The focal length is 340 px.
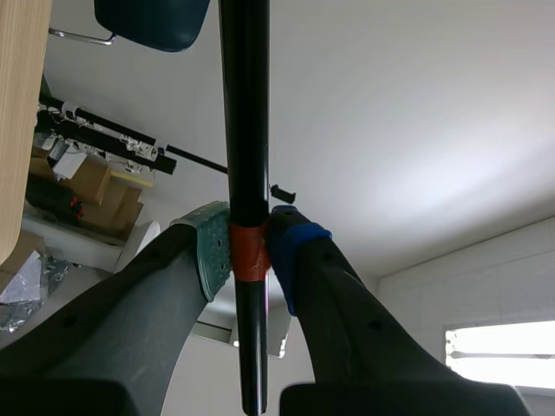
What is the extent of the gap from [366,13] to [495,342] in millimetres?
1660

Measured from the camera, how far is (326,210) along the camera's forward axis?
2.170m

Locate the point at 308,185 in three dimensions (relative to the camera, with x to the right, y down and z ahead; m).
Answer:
(0.147, -0.115, 1.974)

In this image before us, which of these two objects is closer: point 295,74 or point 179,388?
point 295,74

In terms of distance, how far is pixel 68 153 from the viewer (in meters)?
1.794

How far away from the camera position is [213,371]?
7.947ft

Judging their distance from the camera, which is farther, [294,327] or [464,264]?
[294,327]

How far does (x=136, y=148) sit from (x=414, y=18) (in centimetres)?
129.8

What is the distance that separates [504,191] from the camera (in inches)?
62.66

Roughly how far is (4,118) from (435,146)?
57.60 inches

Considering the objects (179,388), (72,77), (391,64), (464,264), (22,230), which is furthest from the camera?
(179,388)

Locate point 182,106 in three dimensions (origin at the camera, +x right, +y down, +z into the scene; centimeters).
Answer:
(-46.0, -45.7, 155.2)

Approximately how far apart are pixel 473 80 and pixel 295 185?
107.6cm

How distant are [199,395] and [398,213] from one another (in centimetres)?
183.1

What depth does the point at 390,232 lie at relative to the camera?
87.27 inches

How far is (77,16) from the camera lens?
1.272 meters

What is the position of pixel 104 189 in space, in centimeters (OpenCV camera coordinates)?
(-114.5, -10.6, 216.4)

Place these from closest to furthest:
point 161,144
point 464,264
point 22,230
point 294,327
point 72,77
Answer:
point 161,144
point 72,77
point 22,230
point 464,264
point 294,327

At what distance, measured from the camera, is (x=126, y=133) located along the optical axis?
941 mm

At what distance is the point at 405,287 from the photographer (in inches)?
102.43

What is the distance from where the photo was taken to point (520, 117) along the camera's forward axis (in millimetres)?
1229

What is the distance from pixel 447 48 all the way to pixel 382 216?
1147mm
